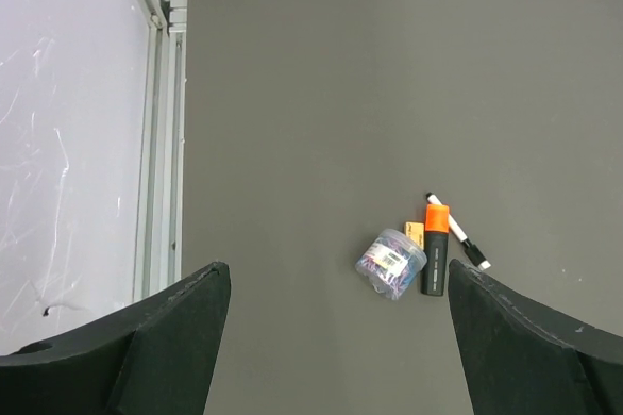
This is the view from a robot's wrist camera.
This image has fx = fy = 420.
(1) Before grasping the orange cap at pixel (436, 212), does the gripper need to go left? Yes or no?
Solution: no
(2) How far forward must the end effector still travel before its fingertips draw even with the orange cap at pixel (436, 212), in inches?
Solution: The orange cap at pixel (436, 212): 9.4 in.
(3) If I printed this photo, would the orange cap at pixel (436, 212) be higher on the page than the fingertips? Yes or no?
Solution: Yes.
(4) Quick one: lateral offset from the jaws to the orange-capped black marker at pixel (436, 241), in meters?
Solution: For the orange-capped black marker at pixel (436, 241): 0.114 m to the right.
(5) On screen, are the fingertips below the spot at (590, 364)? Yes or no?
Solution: No.
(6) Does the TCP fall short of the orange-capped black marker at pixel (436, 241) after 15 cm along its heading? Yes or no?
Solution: yes
